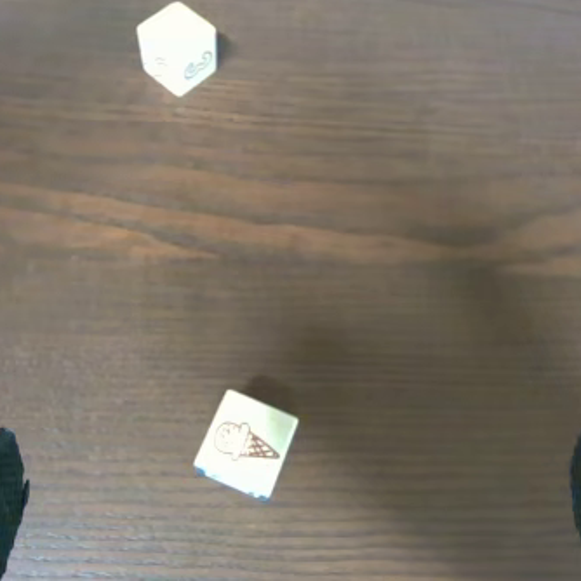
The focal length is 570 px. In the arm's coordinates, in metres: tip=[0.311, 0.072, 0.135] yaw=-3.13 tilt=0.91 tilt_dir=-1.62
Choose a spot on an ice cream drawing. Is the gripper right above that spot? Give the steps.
Ice cream drawing: at (237, 442)
Spot straight below the gripper: (259, 522)
Offset right in the picture: about -0.010 m
Offset up in the picture: about 0.025 m
Picture right, in the arm's axes = (cos(yaw), sin(yaw)) = (cos(-3.13), sin(-3.13)) = (-1.000, -0.012)
Picture up, in the arm's axes = (-sin(yaw), cos(yaw)) = (0.012, -1.000)
Move = offset right * picture right + offset up * picture up = -0.010 * (-1.000, -0.012) + 0.025 * (0.012, -1.000) = (0.010, -0.025) m
New position = tip + move = (0.311, 0.072) + (0.010, -0.025) = (0.321, 0.047) m
Length of the move = sqrt(0.010^2 + (-0.025)^2) = 0.027 m
Lined up (within 0.02 m)? 0.027 >= 0.02, so no
